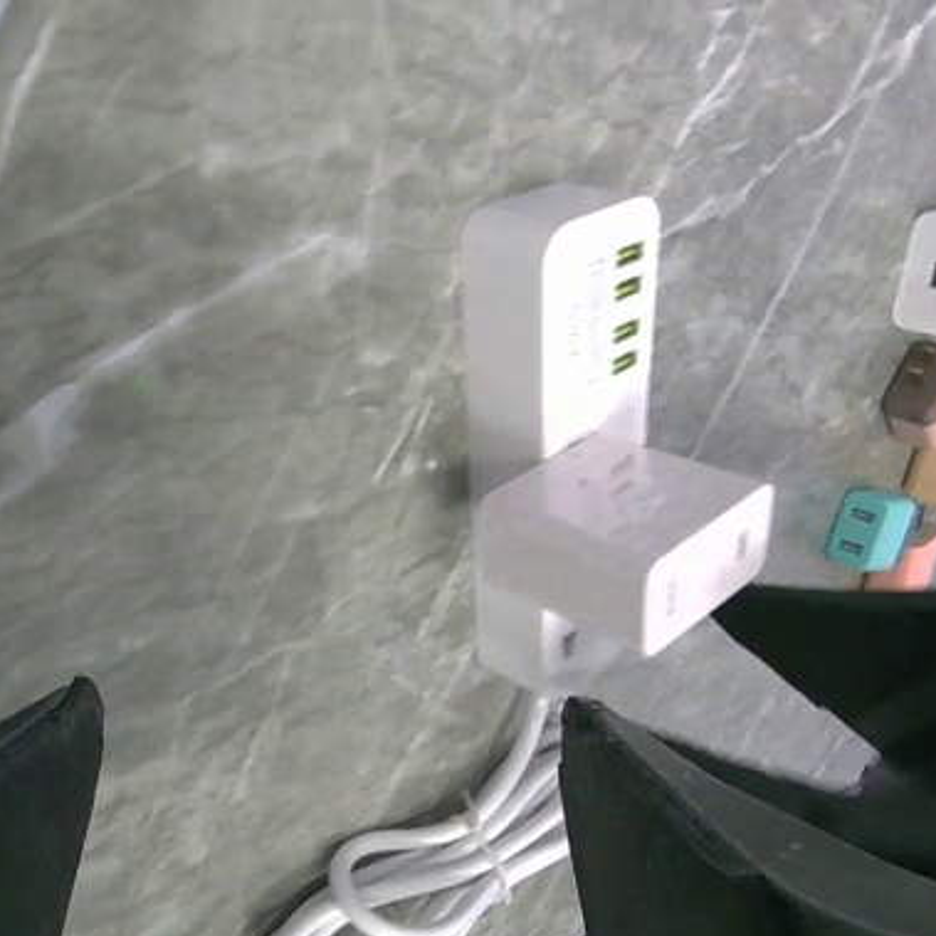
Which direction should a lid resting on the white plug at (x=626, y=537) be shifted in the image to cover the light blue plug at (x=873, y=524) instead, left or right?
right

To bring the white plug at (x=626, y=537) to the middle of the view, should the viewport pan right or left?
right

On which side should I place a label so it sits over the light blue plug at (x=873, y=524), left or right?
right

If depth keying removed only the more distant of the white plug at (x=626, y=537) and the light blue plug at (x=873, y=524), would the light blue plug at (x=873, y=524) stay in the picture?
no

